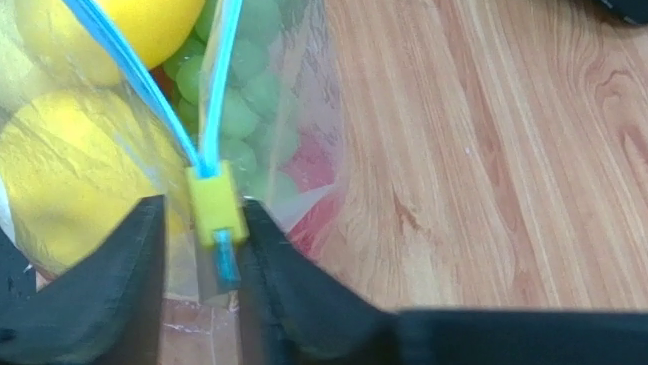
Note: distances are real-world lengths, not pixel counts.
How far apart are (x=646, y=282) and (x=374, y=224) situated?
0.157m

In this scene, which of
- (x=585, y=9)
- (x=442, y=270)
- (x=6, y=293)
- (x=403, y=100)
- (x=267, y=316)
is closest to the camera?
(x=267, y=316)

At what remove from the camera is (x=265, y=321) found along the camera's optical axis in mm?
84

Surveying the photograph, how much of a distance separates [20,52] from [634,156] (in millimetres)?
389

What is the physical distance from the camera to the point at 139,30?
7.11 inches

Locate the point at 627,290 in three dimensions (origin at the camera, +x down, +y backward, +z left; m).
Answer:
(0.059, -0.400, -0.164)

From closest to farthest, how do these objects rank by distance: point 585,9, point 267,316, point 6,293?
point 267,316 < point 6,293 < point 585,9

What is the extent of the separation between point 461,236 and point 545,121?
10.0 cm

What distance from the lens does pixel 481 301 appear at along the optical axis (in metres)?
0.374

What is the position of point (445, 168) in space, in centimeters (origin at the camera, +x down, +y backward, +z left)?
(-0.9, -39.7, -6.8)

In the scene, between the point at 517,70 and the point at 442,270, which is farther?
the point at 517,70

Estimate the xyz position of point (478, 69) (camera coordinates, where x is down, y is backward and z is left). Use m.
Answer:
(-0.072, -0.430, -0.095)

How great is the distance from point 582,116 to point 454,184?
0.338 ft

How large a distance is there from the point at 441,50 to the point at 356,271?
0.521ft

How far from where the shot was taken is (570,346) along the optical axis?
3.7cm

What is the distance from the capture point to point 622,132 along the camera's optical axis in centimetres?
44.0

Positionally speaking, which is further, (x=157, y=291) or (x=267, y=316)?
(x=157, y=291)

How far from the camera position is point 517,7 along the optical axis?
0.457 m

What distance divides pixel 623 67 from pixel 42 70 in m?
0.410

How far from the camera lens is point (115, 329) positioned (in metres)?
0.076

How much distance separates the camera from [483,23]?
1.458ft

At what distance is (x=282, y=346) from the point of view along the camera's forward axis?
71 millimetres

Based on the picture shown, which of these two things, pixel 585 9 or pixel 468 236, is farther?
pixel 585 9
